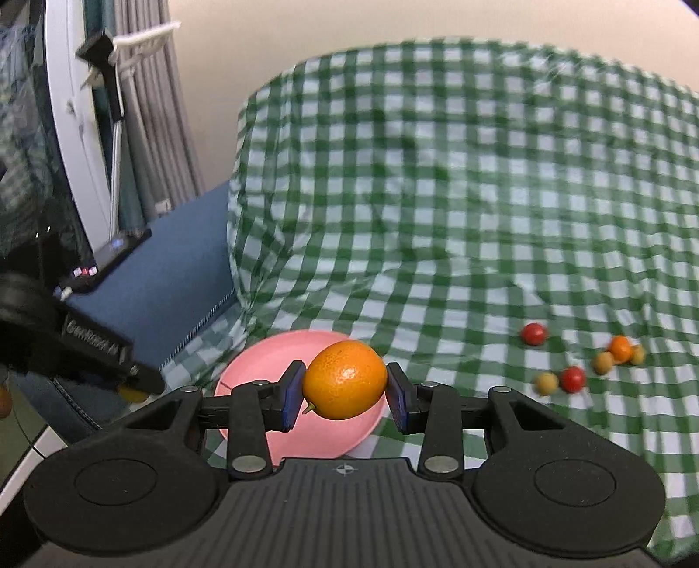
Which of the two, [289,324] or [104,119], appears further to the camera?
[104,119]

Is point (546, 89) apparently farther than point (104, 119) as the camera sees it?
No

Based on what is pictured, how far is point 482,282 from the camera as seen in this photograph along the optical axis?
48.9cm

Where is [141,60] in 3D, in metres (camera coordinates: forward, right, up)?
(0.577, -0.549, 0.623)

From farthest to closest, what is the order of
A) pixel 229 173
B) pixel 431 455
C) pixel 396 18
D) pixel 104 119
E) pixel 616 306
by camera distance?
pixel 229 173 → pixel 104 119 → pixel 396 18 → pixel 616 306 → pixel 431 455

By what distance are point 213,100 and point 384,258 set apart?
786mm

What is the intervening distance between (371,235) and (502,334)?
1.010 ft

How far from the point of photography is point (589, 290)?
42.4 cm

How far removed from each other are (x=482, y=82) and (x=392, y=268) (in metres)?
0.416

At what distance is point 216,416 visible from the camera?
87 mm

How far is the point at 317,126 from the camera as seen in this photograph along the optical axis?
0.618 m

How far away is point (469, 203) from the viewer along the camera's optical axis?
1.827 ft

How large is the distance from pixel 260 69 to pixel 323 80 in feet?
1.039

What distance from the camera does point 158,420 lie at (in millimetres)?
75

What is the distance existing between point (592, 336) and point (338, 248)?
0.468 meters

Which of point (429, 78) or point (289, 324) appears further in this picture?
point (429, 78)

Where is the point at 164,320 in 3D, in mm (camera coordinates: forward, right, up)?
(380, -238, -37)

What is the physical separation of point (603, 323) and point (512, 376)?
0.197 m

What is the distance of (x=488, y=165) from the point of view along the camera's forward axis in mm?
542

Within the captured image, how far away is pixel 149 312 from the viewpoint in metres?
0.358

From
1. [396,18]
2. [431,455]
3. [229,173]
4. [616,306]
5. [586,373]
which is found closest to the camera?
[431,455]

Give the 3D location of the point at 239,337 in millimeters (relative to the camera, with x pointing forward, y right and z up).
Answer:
(437, -150, -63)

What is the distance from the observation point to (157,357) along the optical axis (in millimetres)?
365
